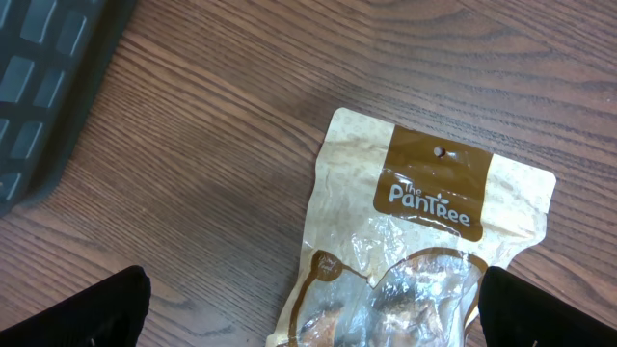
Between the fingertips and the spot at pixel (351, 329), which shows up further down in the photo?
In the photo, the spot at pixel (351, 329) appears further down.

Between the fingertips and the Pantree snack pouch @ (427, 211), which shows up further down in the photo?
The fingertips are further down in the photo.

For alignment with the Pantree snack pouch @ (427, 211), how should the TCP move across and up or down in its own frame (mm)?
Go 75 millimetres to the right and 36 millimetres down.

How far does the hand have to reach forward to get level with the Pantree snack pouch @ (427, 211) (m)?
Something like 0.097 metres.

